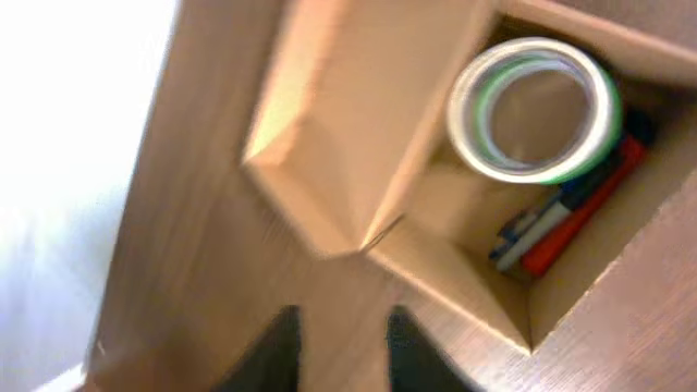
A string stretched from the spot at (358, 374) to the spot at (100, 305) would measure 52.4 centimeters.
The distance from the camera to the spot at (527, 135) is 30.0 centimeters.
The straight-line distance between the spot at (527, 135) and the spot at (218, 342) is 49.6 centimeters.
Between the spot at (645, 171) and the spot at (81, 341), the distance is 89.3 centimeters.
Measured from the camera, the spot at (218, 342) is 52.7 centimeters away.
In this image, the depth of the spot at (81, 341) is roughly 67.7 centimeters.
